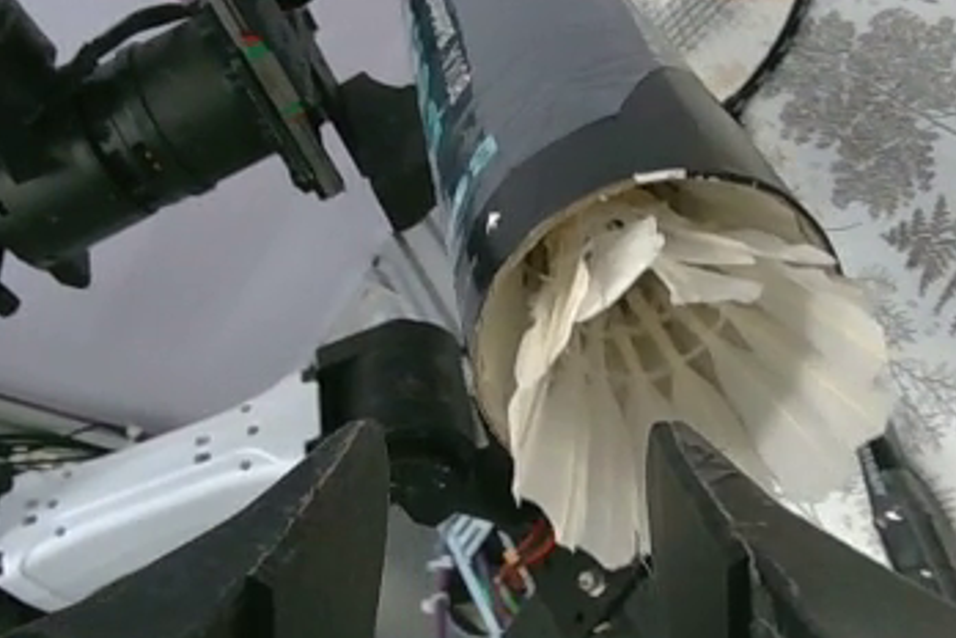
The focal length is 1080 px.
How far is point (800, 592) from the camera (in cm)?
8.6
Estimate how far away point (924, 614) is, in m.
0.082
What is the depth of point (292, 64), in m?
0.349
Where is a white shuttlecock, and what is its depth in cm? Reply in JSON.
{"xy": [679, 301], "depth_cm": 17.6}
